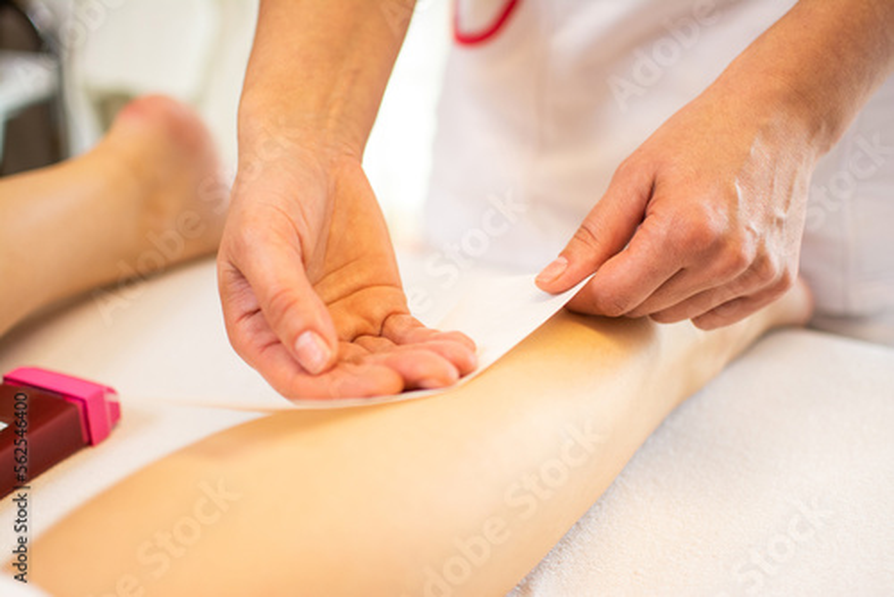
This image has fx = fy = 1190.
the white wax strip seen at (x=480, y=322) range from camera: 568 millimetres.
